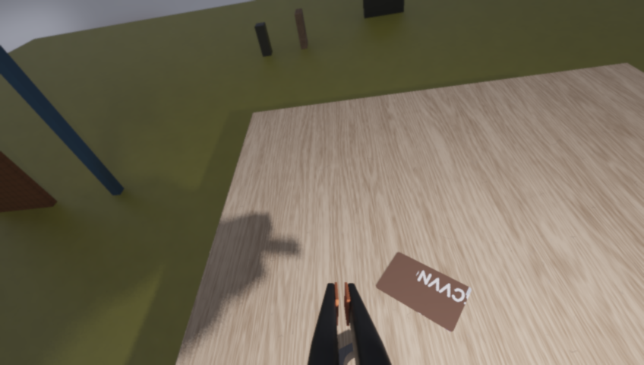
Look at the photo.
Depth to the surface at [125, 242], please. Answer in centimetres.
Somewhere near 131.1 cm.

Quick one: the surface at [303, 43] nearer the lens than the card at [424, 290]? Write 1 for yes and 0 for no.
0

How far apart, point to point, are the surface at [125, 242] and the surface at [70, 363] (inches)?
It's about 18.3 in.

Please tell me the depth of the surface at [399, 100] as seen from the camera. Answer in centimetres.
Roughly 60.3 cm from the viewpoint.

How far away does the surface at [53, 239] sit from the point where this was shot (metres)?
About 1.391 m from the camera.

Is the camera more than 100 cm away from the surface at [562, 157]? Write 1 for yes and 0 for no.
0

